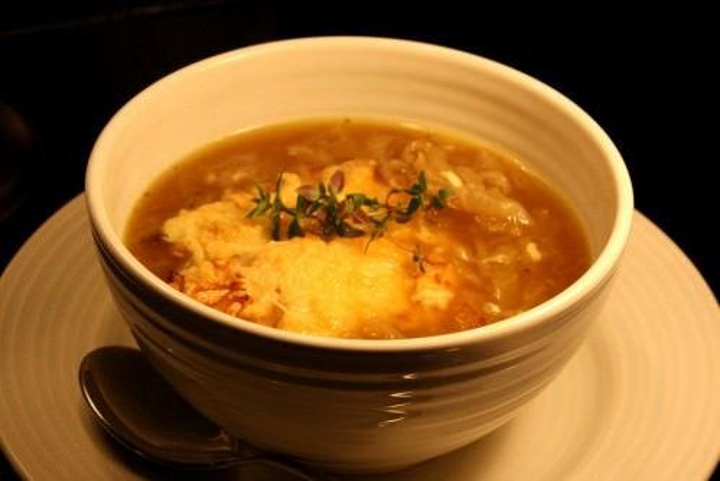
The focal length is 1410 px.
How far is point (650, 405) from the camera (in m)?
0.399
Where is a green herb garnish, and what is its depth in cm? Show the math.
Pixel: (344, 211)
Edges: (248, 214), (446, 205)
Size in the image = √((446 - 248)² + (214 - 205)²) = 198 px
Real size ≈ 5.9 cm
Distance from the camera = focal length × real size / size in the image = 1410 × 5.9 / 198 = 42.0 cm
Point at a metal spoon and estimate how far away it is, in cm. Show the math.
Pixel: (163, 416)
Edges: (80, 370), (316, 480)
Size in the image = √((316 - 80)² + (480 - 370)²) = 260 px
Real size ≈ 7.2 cm
Distance from the camera = focal length × real size / size in the image = 1410 × 7.2 / 260 = 39.0 cm
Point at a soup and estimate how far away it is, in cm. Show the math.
Pixel: (360, 231)
Edges: (130, 218), (585, 240)
Size in the image = √((585 - 130)² + (240 - 218)²) = 456 px
Real size ≈ 13.6 cm
Distance from the camera = focal length × real size / size in the image = 1410 × 13.6 / 456 = 42.1 cm
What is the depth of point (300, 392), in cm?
33.4
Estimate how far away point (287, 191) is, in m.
0.434
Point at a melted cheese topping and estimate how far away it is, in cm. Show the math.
Pixel: (299, 273)
Edges: (166, 239), (449, 299)
Size in the image = √((449 - 166)² + (299 - 239)²) = 289 px
Real size ≈ 8.0 cm
Distance from the camera = focal length × real size / size in the image = 1410 × 8.0 / 289 = 39.0 cm
